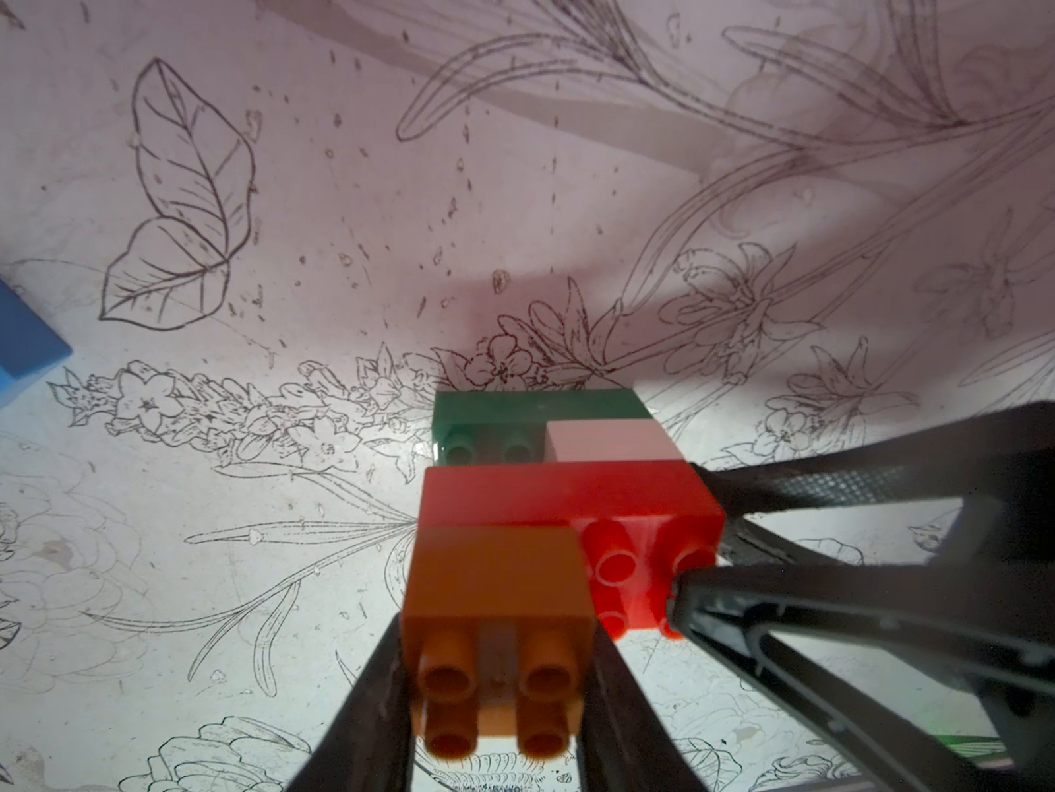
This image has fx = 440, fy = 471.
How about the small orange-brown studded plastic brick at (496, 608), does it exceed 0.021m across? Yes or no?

yes

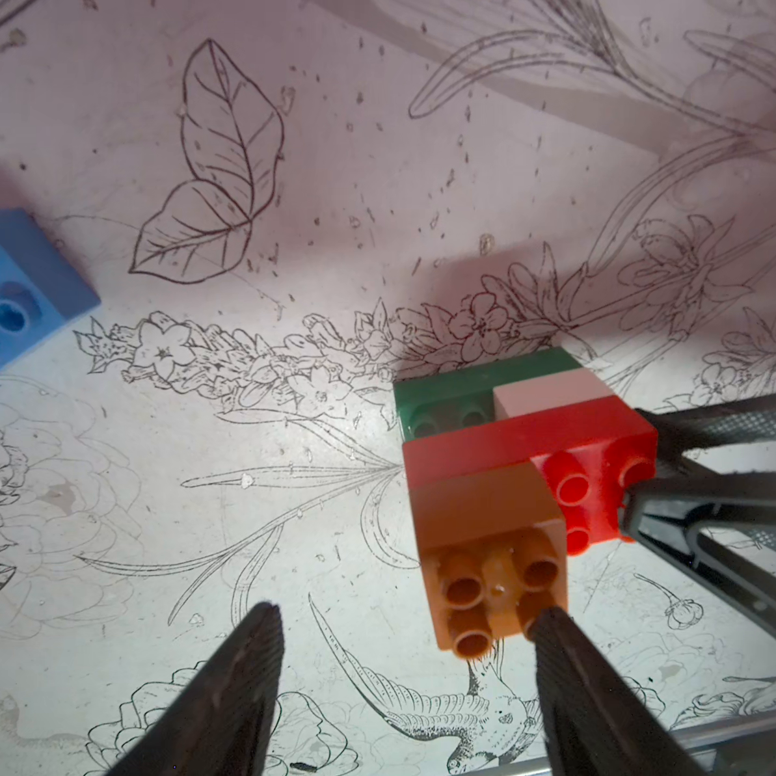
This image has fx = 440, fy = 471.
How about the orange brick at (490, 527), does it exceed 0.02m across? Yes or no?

yes

